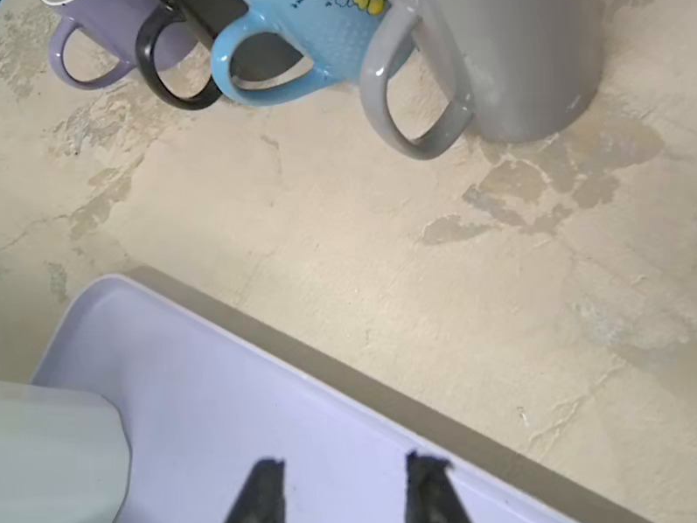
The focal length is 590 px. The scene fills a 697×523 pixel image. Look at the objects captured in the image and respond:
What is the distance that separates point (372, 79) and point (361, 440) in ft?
0.50

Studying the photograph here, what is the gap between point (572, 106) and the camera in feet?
0.88

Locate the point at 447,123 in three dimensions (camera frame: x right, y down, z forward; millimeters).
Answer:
(46, -61, 270)

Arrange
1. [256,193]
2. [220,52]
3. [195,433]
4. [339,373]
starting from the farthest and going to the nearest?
[256,193], [195,433], [339,373], [220,52]

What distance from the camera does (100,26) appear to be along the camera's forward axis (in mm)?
384

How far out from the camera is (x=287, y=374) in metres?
0.30

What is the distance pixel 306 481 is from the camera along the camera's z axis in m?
0.29

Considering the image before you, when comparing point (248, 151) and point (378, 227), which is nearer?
point (378, 227)

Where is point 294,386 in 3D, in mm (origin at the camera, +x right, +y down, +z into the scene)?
(-27, 55, 302)

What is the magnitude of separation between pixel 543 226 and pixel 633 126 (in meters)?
0.06

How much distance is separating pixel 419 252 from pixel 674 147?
124 millimetres

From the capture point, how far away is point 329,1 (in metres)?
0.26

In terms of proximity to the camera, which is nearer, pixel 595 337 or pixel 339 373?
pixel 595 337

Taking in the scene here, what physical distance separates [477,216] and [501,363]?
66 mm

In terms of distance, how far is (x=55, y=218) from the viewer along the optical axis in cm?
43.6

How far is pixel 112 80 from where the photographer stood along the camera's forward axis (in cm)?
41.5

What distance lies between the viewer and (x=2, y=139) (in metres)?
0.51

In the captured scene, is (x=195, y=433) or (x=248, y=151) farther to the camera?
(x=248, y=151)

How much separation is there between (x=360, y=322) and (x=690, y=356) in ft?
0.46

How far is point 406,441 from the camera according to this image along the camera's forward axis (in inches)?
10.45

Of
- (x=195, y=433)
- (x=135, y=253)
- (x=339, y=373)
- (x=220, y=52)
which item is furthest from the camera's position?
(x=135, y=253)

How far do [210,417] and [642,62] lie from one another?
271mm

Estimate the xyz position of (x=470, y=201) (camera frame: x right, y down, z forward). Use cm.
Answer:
(6.1, -2.9, 29.3)
